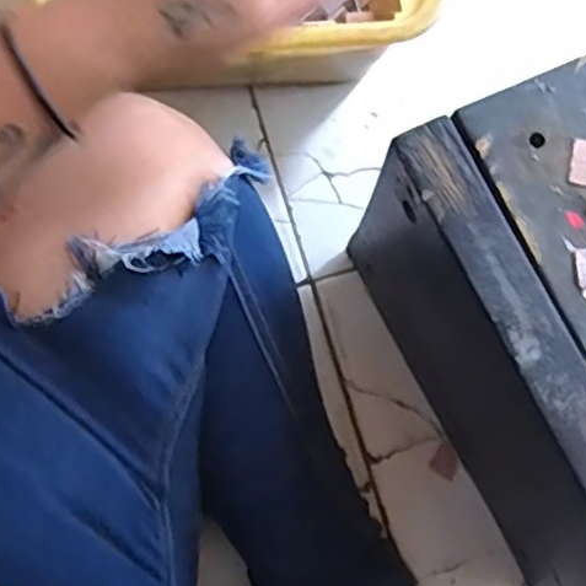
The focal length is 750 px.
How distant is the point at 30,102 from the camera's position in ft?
1.073

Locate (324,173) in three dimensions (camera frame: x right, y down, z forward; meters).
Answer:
(0.026, -0.095, 0.589)

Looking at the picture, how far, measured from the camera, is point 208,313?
16.29 inches

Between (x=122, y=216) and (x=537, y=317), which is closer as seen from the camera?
(x=537, y=317)

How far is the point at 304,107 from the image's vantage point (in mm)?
599

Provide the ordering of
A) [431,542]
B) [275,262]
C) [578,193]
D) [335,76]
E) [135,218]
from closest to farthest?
[578,193] → [135,218] → [275,262] → [431,542] → [335,76]

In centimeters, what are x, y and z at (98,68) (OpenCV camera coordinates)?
(-8.4, -9.8, 32.9)

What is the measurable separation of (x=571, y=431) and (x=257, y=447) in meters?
0.190

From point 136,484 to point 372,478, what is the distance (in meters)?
0.198

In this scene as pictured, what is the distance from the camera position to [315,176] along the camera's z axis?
0.588 metres

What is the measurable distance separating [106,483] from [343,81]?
36.5cm

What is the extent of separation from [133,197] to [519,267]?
0.205m

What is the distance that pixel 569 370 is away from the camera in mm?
350

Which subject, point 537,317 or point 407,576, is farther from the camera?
point 407,576

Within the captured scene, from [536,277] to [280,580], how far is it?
0.244m

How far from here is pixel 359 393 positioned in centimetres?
55.6

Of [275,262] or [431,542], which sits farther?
[431,542]

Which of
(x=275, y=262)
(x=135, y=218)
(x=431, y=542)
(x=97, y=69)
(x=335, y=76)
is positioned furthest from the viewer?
(x=335, y=76)

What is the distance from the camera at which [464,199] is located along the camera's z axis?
366 millimetres

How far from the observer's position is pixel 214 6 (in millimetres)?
325

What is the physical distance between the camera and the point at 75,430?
389 mm

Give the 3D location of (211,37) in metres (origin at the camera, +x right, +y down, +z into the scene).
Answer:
(-0.035, -0.113, 0.329)

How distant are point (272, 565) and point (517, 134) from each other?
0.949 ft
